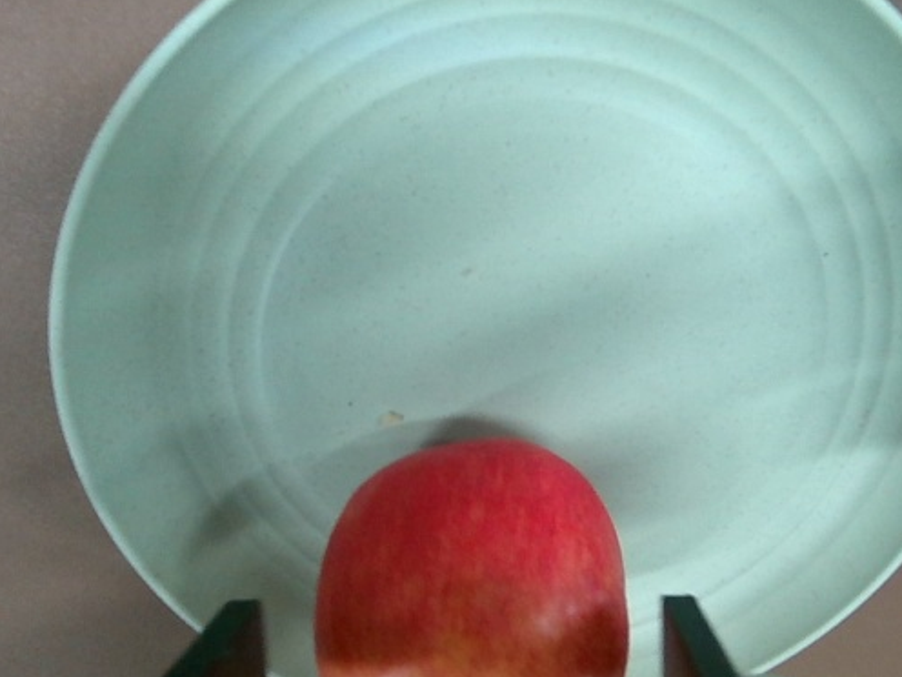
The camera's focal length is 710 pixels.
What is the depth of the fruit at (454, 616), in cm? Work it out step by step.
Real size ≈ 6.9 cm
Edges: (316, 629), (624, 602)
Size in pixels = √((624 − 316)² + (629 − 602)²) = 309 px
Distance from the camera = focal length × real size / size in pixels = 710 × 6.9 / 309 = 15.9 cm
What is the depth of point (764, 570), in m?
0.213
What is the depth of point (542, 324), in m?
0.183
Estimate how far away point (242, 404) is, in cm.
18.6
